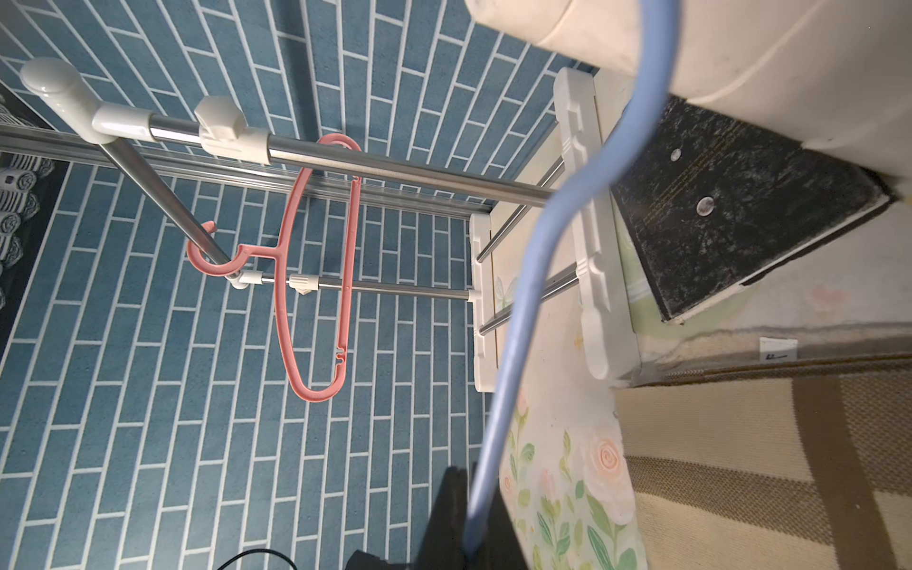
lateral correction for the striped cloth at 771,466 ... Right.
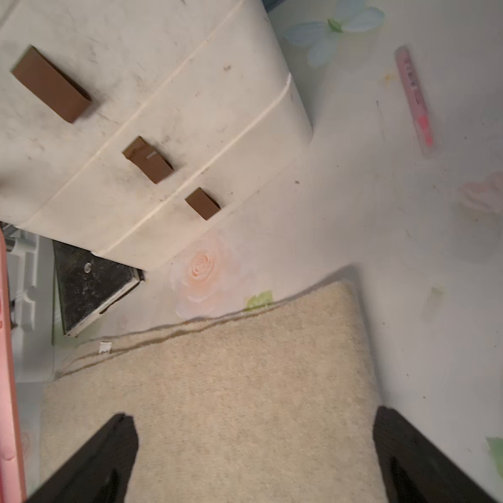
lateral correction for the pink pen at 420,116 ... Right.
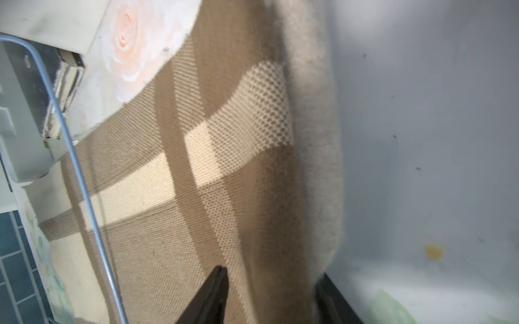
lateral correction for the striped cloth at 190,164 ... Left.
